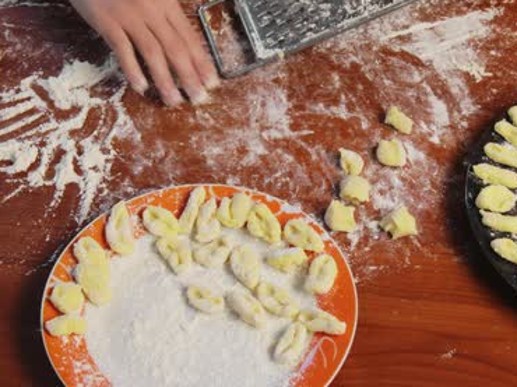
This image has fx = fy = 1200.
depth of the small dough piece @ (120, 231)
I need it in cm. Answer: It's 85.6 centimetres away.
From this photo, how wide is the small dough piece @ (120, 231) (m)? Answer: Approximately 0.020 metres.
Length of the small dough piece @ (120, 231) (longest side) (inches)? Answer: 1.5 inches or so.
